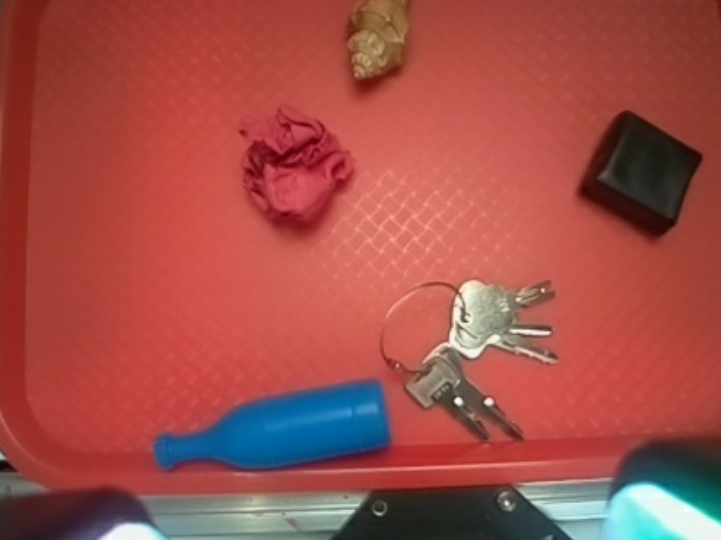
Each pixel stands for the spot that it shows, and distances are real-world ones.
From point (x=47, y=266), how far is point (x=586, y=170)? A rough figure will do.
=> 27cm
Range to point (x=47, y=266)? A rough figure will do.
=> 30cm
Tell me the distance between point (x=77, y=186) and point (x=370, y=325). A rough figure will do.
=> 16cm
